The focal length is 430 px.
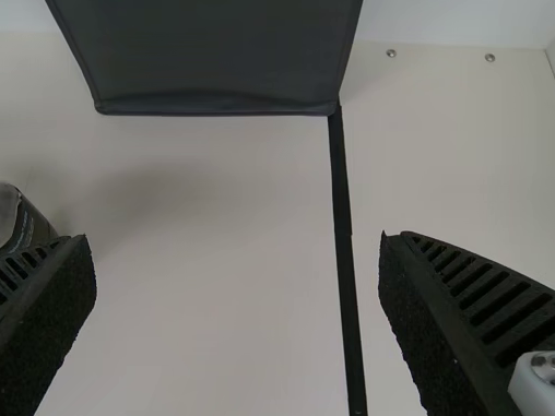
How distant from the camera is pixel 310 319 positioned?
0.428 meters

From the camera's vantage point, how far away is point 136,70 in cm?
46.4

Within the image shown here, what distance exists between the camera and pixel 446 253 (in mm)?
100

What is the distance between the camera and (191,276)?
1.443ft

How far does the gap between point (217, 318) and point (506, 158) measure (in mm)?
396

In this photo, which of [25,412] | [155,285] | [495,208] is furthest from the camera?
[495,208]

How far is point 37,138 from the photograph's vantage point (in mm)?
503

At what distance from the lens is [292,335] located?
42.0 cm

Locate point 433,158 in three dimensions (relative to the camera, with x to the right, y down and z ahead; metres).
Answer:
(0.188, -0.059, 0.524)

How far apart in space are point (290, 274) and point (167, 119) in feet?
0.800

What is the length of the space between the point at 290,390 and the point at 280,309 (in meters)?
0.077

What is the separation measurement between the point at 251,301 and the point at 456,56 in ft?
1.464

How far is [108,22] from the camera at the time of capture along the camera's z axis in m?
0.404

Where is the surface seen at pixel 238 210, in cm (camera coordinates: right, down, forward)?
(-4.3, 0.3, 47.7)

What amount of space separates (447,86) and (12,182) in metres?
0.552

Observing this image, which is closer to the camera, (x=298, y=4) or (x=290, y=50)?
(x=298, y=4)

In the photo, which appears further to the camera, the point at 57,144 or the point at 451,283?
the point at 57,144

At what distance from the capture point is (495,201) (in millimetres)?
504

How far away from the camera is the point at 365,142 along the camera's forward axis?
0.528 metres

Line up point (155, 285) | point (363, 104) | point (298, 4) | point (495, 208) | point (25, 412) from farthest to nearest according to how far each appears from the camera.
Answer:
1. point (363, 104)
2. point (495, 208)
3. point (155, 285)
4. point (298, 4)
5. point (25, 412)

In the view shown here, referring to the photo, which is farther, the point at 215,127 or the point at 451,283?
the point at 215,127

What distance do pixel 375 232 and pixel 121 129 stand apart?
0.322 meters

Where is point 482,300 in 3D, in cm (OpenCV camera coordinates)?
(4.0, 1.8, 8.4)
